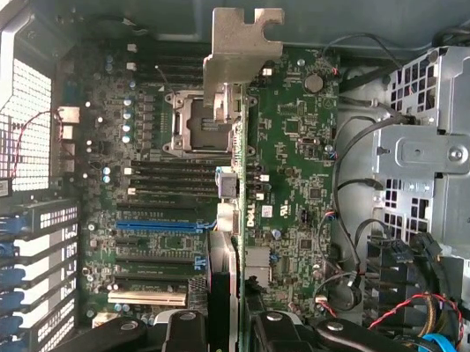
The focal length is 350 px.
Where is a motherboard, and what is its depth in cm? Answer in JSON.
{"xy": [153, 156], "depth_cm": 39.1}
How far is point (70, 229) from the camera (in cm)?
36.7
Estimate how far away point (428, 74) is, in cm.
32.5
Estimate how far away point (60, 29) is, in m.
0.309
